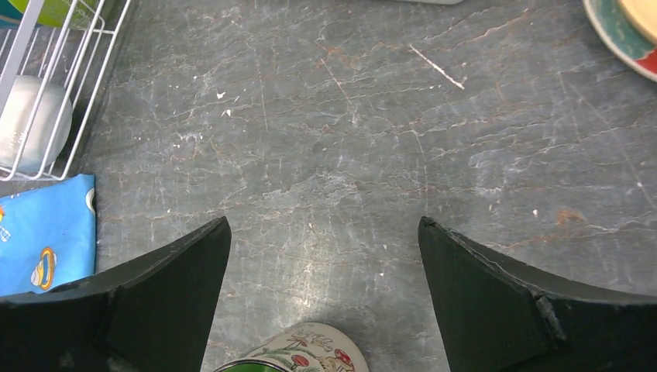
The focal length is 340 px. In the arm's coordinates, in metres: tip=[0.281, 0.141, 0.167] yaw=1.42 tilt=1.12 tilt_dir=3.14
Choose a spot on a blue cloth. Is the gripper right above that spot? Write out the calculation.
Blue cloth: at (49, 213)
Spot straight below the gripper: (378, 240)
Gap right in the picture ≈ -0.399 m
Gap up in the picture ≈ 0.039 m
Picture right, in the arm's axes = (cos(yaw), sin(yaw)) = (cos(1.42), sin(1.42)) = (0.150, 0.989)
Picture up, in the arm's axes = (-sin(yaw), cos(yaw)) = (-0.989, 0.150)
Move = gap right · picture right + gap up · picture up = -0.399 · (0.150, 0.989) + 0.039 · (-0.989, 0.150) = (-0.098, -0.389) m
Target = tip + move = (0.281, 0.141) + (-0.098, -0.389) = (0.183, -0.248) m
Length of the move = √((-0.098)² + (-0.389)²) = 0.401 m
Lined up (within 0.02 m)? 0.401 ≥ 0.02, so no
